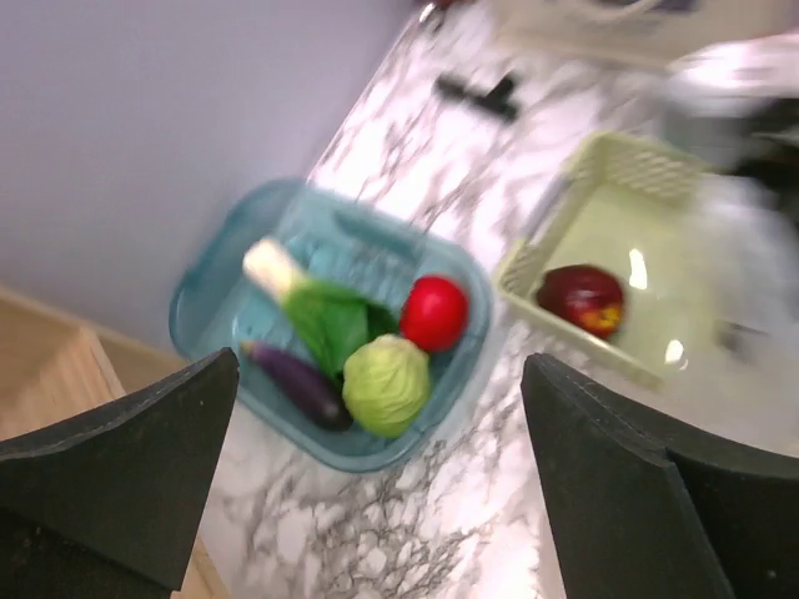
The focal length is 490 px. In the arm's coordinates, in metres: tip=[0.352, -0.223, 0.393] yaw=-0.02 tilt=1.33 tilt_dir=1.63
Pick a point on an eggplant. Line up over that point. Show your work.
Eggplant: pixel (300, 381)
Going straight down, the gripper lands at: (516, 482)
Gap right in the image: about -0.216 m
Gap up in the image: about 0.107 m
Image right, in the arm's axes = (cos(yaw), sin(yaw)) = (cos(-0.02), sin(-0.02)) = (1.000, -0.020)
Image up, in the arm's axes = (-sin(yaw), cos(yaw)) = (0.020, 1.000)
Move = gap right * image right + gap up * image up = -0.216 * (1.000, -0.020) + 0.107 * (0.020, 1.000) = (-0.214, 0.111) m
Goal = tip + move = (0.352, -0.223) + (-0.214, 0.111) = (0.138, -0.112) m
Length of the move = sqrt((-0.214)^2 + 0.111^2) = 0.241 m
Lined up already (within 0.02 m)? 0.241 >= 0.02, so no
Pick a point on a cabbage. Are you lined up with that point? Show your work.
Cabbage: pixel (387, 383)
Going straight down, the gripper lands at: (516, 482)
Gap right in the image: about -0.098 m
Gap up in the image: about 0.080 m
Image right, in the arm's axes = (cos(yaw), sin(yaw)) = (cos(-0.02), sin(-0.02)) = (1.000, -0.020)
Image up, in the arm's axes = (-sin(yaw), cos(yaw)) = (0.020, 1.000)
Move = gap right * image right + gap up * image up = -0.098 * (1.000, -0.020) + 0.080 * (0.020, 1.000) = (-0.096, 0.082) m
Goal = tip + move = (0.352, -0.223) + (-0.096, 0.082) = (0.256, -0.141) m
Length of the move = sqrt((-0.096)^2 + 0.082^2) = 0.126 m
Lined up (within 0.02 m)? 0.126 >= 0.02, so no
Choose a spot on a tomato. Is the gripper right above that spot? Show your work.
Tomato: pixel (433, 312)
Going straight down, the gripper lands at: (516, 482)
Gap right in the image: about -0.058 m
Gap up in the image: about 0.156 m
Image right, in the arm's axes = (cos(yaw), sin(yaw)) = (cos(-0.02), sin(-0.02)) = (1.000, -0.020)
Image up, in the arm's axes = (-sin(yaw), cos(yaw)) = (0.020, 1.000)
Move = gap right * image right + gap up * image up = -0.058 * (1.000, -0.020) + 0.156 * (0.020, 1.000) = (-0.055, 0.157) m
Goal = tip + move = (0.352, -0.223) + (-0.055, 0.157) = (0.297, -0.066) m
Length of the move = sqrt((-0.055)^2 + 0.157^2) = 0.166 m
Lined up (within 0.02 m)? 0.166 >= 0.02, so no
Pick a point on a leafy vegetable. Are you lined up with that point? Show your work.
Leafy vegetable: pixel (312, 306)
Going straight down, the gripper lands at: (516, 482)
Gap right in the image: about -0.195 m
Gap up in the image: about 0.183 m
Image right, in the arm's axes = (cos(yaw), sin(yaw)) = (cos(-0.02), sin(-0.02)) = (1.000, -0.020)
Image up, in the arm's axes = (-sin(yaw), cos(yaw)) = (0.020, 1.000)
Move = gap right * image right + gap up * image up = -0.195 * (1.000, -0.020) + 0.183 * (0.020, 1.000) = (-0.191, 0.187) m
Goal = tip + move = (0.352, -0.223) + (-0.191, 0.187) = (0.161, -0.036) m
Length of the move = sqrt((-0.191)^2 + 0.187^2) = 0.267 m
Lined up (within 0.02 m)? 0.267 >= 0.02, so no
